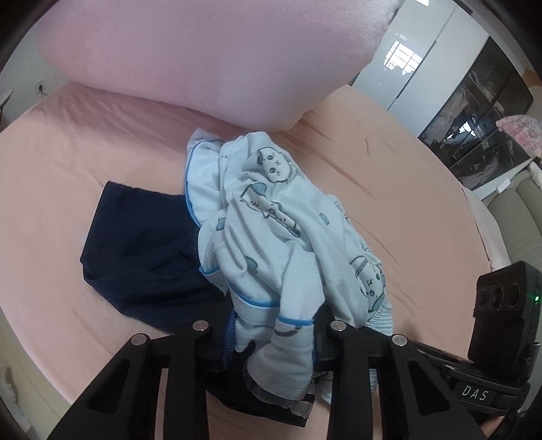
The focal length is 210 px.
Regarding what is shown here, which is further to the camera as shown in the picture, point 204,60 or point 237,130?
point 237,130

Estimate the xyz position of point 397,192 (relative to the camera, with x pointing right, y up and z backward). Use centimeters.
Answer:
(28.3, 8.0, -38.6)

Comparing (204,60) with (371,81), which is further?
(371,81)

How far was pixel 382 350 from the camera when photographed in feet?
0.217

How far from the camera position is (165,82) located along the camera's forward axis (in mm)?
201

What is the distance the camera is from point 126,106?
27.5cm

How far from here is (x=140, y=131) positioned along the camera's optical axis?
0.253 m

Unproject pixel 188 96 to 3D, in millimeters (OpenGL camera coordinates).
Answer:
(-104, 174, -220)

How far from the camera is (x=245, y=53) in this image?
163mm

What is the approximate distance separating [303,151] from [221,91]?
0.159 meters

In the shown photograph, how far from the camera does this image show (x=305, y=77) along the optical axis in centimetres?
18.1

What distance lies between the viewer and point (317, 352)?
71 mm

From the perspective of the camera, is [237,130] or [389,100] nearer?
[237,130]

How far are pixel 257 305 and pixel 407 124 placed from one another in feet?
6.969

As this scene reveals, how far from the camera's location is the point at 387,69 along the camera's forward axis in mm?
1197

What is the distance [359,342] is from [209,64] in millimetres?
276

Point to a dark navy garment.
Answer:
[142, 250]

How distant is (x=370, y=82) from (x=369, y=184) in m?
1.792

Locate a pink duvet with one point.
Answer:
[203,58]
